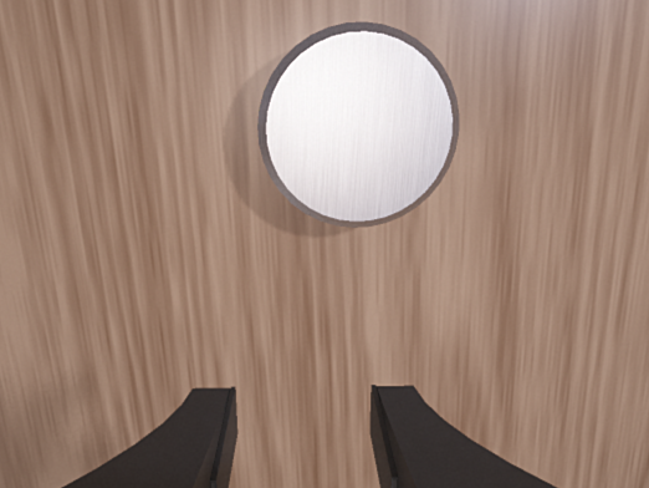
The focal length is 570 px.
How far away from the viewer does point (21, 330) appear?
0.294 m

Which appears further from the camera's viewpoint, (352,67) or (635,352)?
(635,352)

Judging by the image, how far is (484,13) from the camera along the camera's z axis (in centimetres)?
25.9

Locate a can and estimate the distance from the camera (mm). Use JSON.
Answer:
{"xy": [358, 125], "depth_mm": 236}

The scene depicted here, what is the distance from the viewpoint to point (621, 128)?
0.907ft

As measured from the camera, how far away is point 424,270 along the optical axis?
29.4 cm

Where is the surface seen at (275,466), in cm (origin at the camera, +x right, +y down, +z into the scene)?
(-2.8, 12.7, 32.5)

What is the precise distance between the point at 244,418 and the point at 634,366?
215 mm

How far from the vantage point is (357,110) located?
23.4 cm

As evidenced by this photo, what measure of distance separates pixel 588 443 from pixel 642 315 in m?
0.081

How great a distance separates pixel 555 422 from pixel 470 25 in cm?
21.8

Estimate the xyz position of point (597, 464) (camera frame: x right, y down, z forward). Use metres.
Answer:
(0.157, 0.127, 0.333)

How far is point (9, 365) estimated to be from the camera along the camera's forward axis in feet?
0.983

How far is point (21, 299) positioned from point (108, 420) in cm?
8.1

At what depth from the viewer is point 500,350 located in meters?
0.309

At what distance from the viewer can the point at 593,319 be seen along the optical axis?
305mm
